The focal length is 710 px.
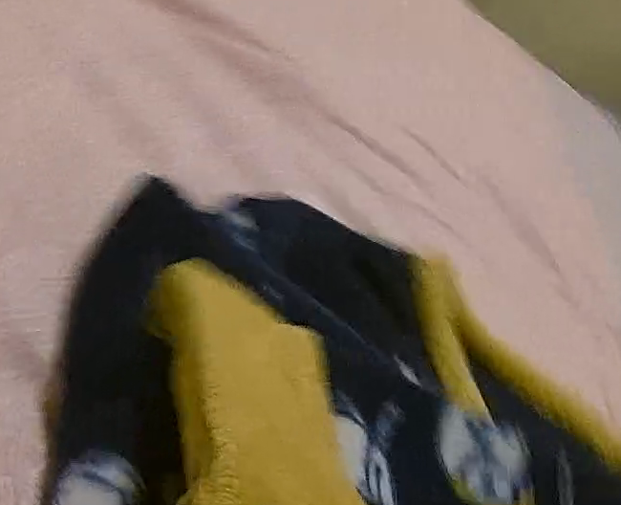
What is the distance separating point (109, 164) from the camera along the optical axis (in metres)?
0.266

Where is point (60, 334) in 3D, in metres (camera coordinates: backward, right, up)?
(-0.206, -0.076, -0.024)

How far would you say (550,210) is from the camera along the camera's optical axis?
21.07 inches

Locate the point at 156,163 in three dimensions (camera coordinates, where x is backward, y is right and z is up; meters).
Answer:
(-0.285, -0.062, 0.037)

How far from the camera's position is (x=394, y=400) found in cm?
25.0

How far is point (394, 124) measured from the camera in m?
0.441

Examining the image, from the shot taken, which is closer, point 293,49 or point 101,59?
point 101,59

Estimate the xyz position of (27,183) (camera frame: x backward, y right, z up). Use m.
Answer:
(-0.236, -0.098, 0.026)

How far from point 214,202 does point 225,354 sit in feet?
0.382

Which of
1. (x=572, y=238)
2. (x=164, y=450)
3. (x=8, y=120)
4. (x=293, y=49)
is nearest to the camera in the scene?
(x=164, y=450)

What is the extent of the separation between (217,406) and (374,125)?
285mm

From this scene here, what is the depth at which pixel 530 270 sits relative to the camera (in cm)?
43.7

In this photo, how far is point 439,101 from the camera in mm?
528

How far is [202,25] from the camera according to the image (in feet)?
1.252

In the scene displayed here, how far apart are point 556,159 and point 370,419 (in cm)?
48.2

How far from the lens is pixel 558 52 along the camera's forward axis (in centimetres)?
182.3

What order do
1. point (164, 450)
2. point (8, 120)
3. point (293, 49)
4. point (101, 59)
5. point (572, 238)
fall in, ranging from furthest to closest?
point (572, 238) > point (293, 49) > point (101, 59) > point (8, 120) > point (164, 450)

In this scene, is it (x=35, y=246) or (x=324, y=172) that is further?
(x=324, y=172)

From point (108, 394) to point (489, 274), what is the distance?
26.1cm

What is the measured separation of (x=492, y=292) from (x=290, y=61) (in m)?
0.175

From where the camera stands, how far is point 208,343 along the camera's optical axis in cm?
18.3

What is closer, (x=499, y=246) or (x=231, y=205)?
(x=231, y=205)

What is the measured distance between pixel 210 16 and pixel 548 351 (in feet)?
0.883
